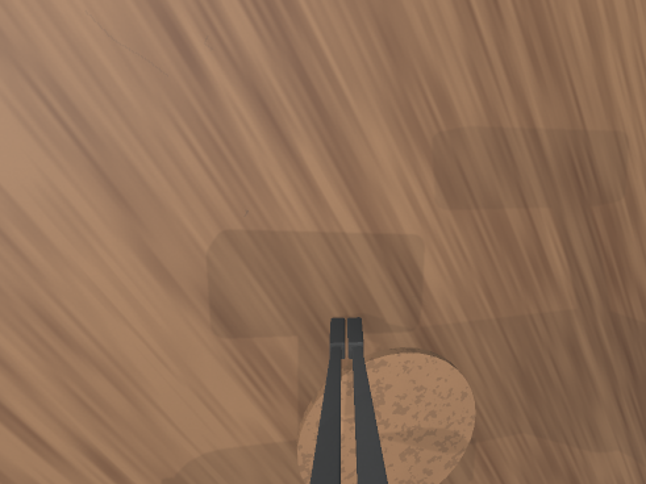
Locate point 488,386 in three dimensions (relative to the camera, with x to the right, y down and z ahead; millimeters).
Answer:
(85, 71, 178)

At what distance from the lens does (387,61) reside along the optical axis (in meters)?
0.122

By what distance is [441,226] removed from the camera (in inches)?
5.76

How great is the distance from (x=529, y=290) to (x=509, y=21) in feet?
0.394

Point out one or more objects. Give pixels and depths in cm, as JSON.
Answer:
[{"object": "coaster", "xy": [407, 421], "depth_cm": 17.1}]

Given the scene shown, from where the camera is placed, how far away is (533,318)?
17.0 cm

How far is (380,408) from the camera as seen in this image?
6.52 inches

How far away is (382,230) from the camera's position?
0.143 m

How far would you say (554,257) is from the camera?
0.526ft

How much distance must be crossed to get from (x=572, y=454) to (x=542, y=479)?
23mm

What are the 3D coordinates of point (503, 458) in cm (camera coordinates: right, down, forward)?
(9.9, 11.5, 19.5)

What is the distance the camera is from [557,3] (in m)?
0.123

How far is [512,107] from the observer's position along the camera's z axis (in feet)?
0.440

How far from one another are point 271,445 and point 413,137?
14.6 cm
